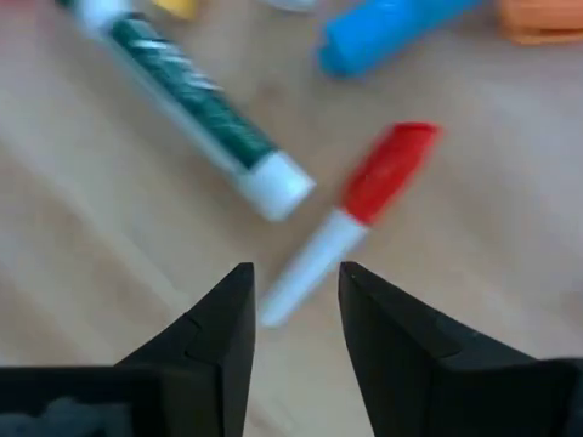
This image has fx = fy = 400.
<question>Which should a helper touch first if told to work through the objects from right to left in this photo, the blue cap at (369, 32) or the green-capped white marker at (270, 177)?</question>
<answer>The blue cap.</answer>
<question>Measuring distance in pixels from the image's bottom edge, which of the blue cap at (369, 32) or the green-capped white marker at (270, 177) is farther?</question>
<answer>The blue cap.</answer>
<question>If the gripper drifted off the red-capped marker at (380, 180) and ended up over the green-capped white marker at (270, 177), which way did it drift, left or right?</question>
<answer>Left.</answer>
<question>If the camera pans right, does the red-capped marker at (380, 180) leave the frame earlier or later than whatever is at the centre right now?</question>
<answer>Later.</answer>
